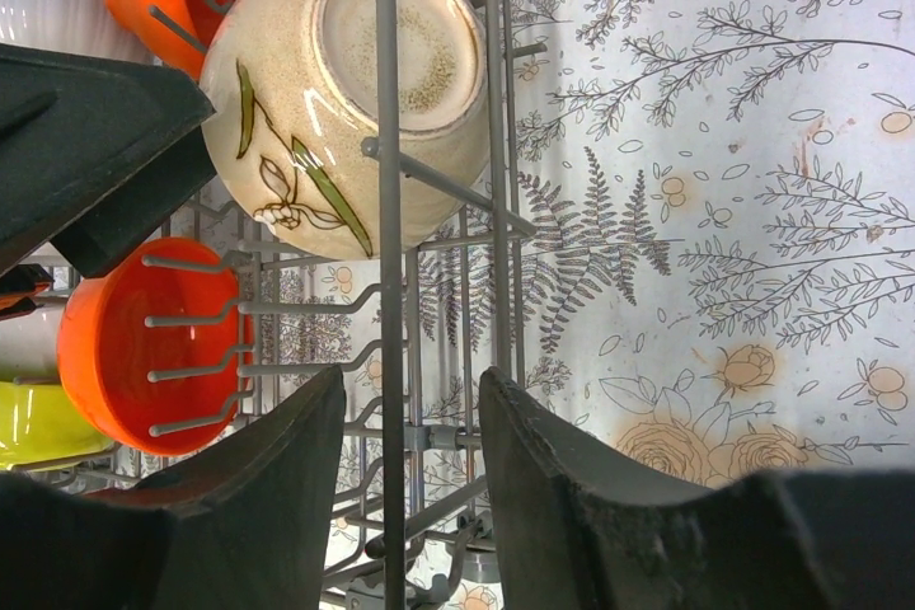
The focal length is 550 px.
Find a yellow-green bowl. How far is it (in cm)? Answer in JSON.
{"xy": [9, 425], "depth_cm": 28.5}
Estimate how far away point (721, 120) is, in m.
0.235
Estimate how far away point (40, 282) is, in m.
0.178
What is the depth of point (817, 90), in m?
0.218
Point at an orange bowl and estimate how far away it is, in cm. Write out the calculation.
Pixel: (109, 350)
Edges: (57, 346), (231, 346)
Apparent span = 231 - 57 = 174 px
Physical span ≈ 8.3 cm
Depth = focal length * physical span / apparent span = 550 * 8.3 / 174 = 26.2 cm
